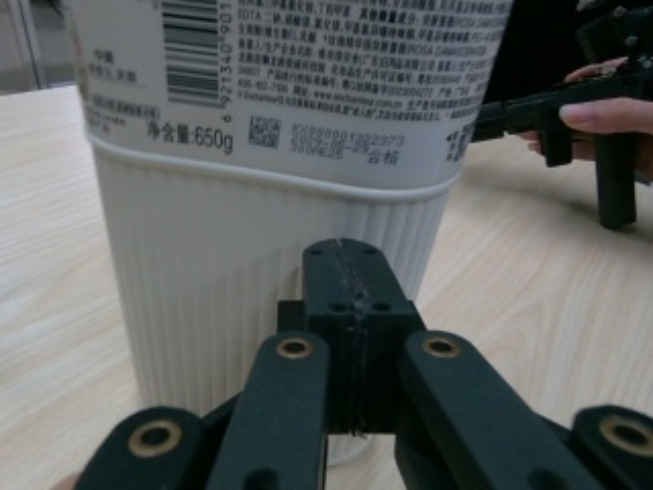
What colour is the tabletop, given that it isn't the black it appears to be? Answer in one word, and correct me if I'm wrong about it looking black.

Beige

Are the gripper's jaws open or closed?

The gripper is closed, with its two jaws pressed together.

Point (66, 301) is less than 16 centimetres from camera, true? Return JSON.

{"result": false}

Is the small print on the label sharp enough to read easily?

No, the small print is rather blurry and hard to read.

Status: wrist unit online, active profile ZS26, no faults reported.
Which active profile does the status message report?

The active profile is ZS26.

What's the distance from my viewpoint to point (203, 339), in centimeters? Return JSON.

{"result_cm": 14.8}

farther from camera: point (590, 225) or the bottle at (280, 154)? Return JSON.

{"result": "point (590, 225)"}

